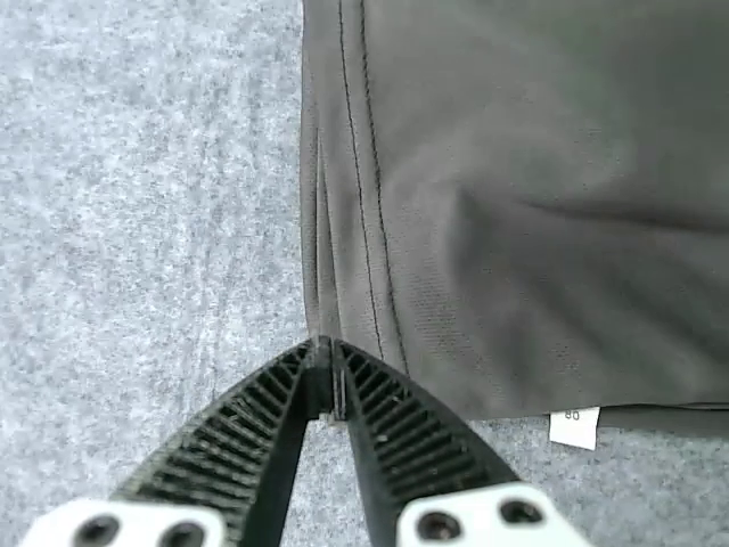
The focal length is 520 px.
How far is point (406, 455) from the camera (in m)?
0.087
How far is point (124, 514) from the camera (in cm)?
7.2
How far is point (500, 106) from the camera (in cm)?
15.6
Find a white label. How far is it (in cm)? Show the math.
Location: (573, 429)
Edges: (549, 423), (596, 429)
Span in pixels = √((596 − 549)² + (429 − 423)²) = 47 px
Actual span ≈ 1.5 cm
Depth = focal length × actual span / span in pixels = 520 × 1.5 / 47 = 16.6 cm
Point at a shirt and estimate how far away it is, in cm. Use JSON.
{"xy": [513, 205], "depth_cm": 15.4}
